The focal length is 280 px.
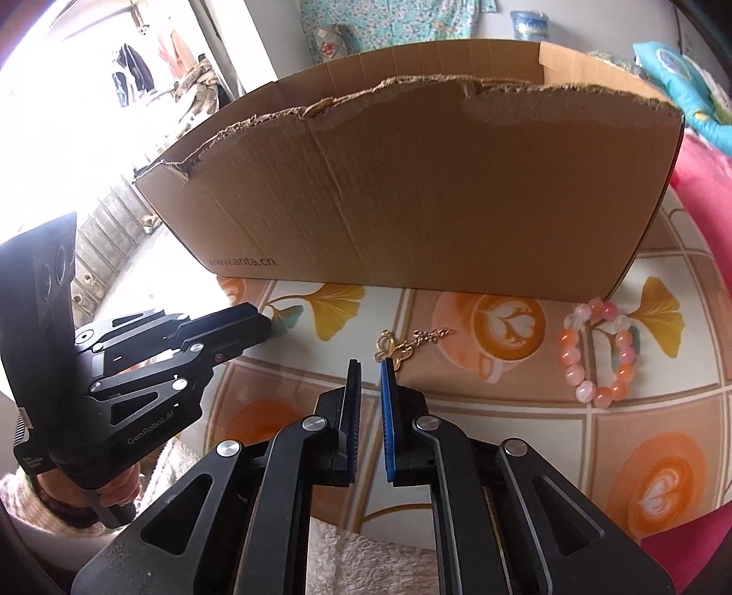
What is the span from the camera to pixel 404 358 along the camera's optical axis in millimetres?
133

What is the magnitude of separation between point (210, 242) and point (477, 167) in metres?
0.173

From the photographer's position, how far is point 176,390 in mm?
91

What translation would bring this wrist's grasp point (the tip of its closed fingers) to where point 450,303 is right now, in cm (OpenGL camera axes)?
(3.9, 3.5, -1.4)

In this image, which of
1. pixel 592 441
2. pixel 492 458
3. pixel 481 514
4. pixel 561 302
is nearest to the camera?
pixel 481 514

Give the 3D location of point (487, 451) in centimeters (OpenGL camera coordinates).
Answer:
(3.1, -4.2, -6.5)

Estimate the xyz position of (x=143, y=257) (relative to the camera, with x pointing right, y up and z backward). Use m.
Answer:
(-1.629, 0.306, -1.482)

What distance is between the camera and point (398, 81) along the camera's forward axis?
66 mm

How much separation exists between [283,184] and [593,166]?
122 mm

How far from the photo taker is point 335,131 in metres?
0.084

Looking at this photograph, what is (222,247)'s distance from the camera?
0.170 metres

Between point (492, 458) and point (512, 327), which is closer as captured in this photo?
point (492, 458)

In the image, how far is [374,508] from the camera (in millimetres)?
95

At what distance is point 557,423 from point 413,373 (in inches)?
2.85

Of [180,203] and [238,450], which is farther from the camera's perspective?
[180,203]

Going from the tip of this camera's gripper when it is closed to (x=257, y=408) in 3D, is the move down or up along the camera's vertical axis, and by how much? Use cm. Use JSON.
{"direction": "down", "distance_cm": 2.2}

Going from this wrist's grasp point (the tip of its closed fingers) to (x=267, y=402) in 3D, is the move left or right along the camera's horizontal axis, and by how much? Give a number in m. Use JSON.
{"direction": "left", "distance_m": 0.058}

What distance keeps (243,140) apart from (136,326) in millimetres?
138

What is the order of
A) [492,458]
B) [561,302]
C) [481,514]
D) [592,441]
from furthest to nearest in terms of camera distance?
[561,302]
[592,441]
[492,458]
[481,514]

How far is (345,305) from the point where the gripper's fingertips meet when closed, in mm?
49

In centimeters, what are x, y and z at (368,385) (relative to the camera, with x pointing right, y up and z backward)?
(-0.3, -4.0, -13.0)

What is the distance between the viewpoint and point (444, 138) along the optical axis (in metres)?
0.077

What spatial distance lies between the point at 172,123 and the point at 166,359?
2.232 meters

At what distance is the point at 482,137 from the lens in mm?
72

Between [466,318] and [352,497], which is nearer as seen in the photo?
[352,497]

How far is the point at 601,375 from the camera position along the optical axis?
97 mm

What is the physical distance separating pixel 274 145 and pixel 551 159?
10.1 cm
